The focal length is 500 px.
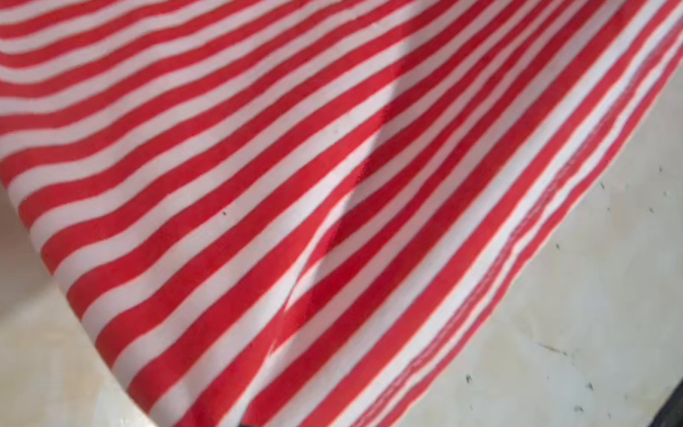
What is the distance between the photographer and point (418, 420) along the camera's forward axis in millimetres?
260

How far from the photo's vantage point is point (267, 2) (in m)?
0.17

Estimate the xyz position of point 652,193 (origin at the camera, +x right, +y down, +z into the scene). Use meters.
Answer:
(0.183, -0.014, 0.371)

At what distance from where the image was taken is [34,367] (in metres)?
0.15

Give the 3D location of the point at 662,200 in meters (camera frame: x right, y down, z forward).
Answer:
(0.191, -0.010, 0.377)

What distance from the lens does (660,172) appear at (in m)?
0.38

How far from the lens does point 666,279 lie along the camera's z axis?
383 millimetres

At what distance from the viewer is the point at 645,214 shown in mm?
367

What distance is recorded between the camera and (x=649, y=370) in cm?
37.4

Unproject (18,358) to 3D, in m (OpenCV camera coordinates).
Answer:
(-0.108, 0.046, 0.149)

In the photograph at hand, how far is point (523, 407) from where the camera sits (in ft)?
1.00

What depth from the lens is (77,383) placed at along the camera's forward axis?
16.2 centimetres
